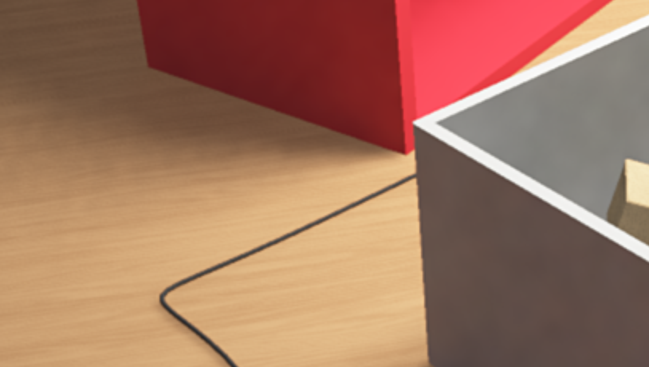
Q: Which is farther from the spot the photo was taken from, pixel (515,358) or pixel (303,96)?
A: Pixel (303,96), it's more distant.
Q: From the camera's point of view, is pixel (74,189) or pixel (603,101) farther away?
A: Pixel (74,189) is more distant.
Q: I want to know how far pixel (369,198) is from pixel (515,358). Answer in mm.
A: Straight line: 268 mm.
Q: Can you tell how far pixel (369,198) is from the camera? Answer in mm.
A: The camera is 1102 mm from pixel (369,198).
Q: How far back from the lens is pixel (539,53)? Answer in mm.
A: Its depth is about 1266 mm.
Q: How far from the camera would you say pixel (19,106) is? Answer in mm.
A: Maybe 1266 mm.
